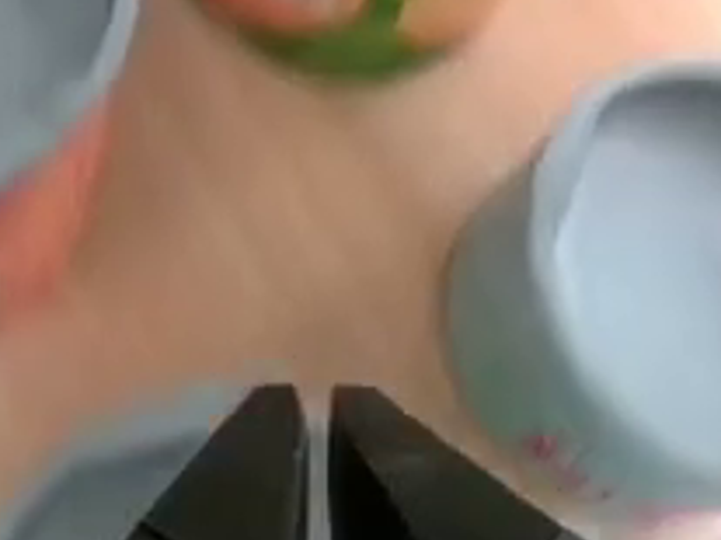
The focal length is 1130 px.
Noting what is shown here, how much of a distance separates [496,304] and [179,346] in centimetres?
5.1

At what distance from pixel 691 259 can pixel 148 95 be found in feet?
0.291

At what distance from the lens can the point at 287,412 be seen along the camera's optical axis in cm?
9.9

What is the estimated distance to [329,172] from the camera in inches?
7.59

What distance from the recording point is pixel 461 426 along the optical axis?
0.187 metres

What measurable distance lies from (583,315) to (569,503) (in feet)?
0.147

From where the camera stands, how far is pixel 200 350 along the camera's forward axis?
0.594 ft

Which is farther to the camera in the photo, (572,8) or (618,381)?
(572,8)

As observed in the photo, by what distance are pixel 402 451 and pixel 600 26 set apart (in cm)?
14.4

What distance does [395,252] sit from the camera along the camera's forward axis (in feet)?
0.633

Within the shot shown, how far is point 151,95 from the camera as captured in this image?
7.33 inches

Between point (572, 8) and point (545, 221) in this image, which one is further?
point (572, 8)

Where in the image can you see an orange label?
(43, 221)

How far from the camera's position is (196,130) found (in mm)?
187

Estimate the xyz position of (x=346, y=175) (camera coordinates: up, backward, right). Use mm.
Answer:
(16, -193, -3)

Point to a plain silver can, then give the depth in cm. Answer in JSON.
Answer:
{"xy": [698, 315], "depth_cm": 16.6}

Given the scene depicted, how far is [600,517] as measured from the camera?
0.626 ft

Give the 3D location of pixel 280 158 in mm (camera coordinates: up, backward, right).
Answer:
(19, -191, -14)
